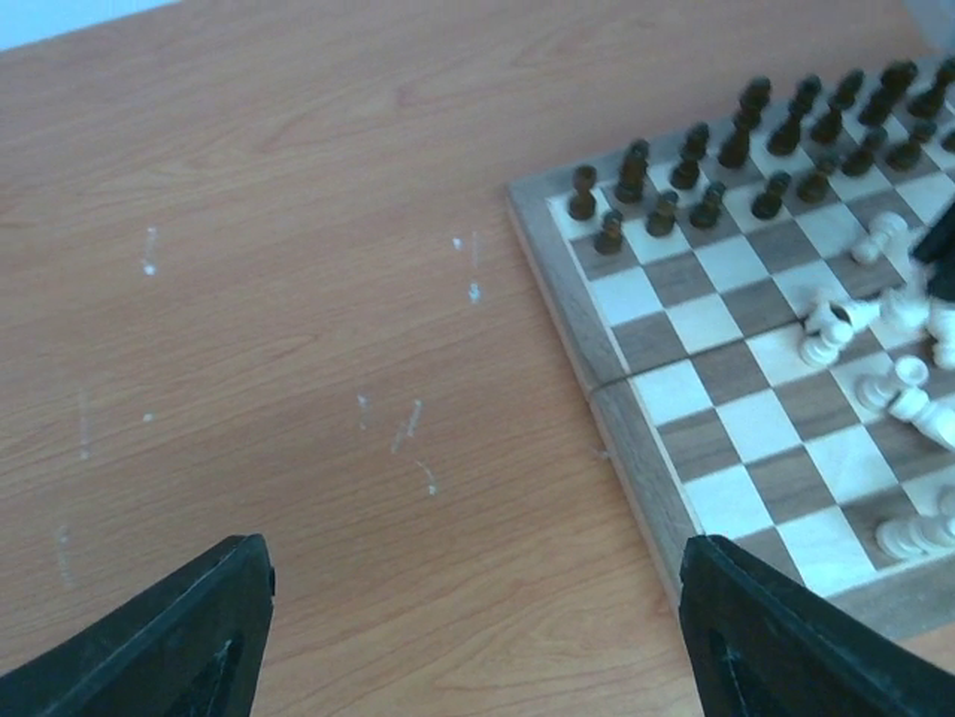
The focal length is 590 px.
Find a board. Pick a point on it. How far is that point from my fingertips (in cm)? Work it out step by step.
Where the fingertips would meet: at (476, 571), depth: about 9.5 cm
Board: at (737, 441), depth: about 27.6 cm
Forward = object depth - fingertip depth = 27.6 - 9.5 = 18.1 cm
Right of the fingertips: about 12.6 cm
Down from the fingertips: about 0.4 cm
Distance = sqrt(forward^2 + right^2 + down^2) = sqrt(18.1^2 + 12.6^2 + 0.4^2) = 22.1 cm
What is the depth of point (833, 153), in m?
0.310
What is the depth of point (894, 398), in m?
0.267
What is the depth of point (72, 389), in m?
0.352
